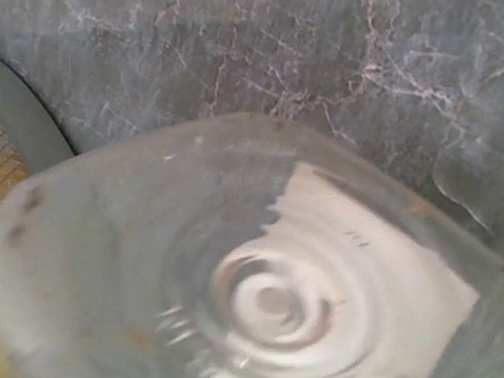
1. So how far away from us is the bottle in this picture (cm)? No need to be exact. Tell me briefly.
9 centimeters.
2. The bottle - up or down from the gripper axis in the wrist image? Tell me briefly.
Move up in the image.
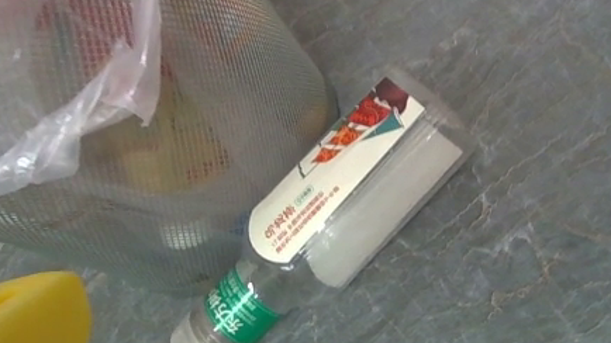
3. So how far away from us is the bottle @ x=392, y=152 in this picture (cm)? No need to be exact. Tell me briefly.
29 centimeters.
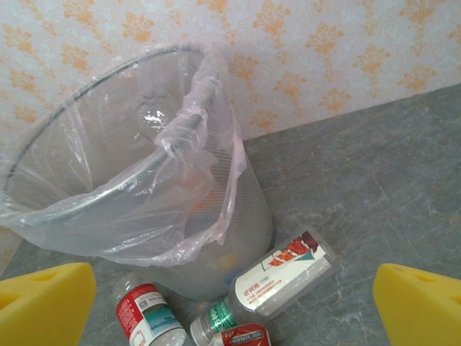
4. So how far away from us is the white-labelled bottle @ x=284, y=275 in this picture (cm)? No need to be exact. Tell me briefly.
34 centimeters.
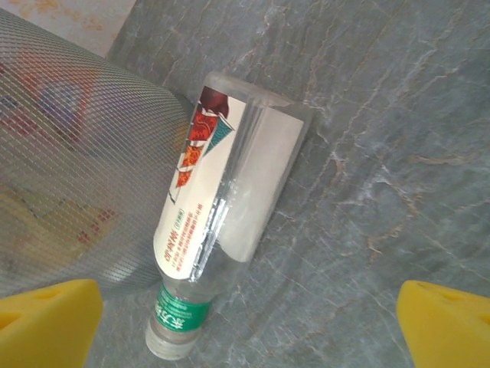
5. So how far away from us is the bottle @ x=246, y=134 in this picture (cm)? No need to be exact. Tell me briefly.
16 centimeters.
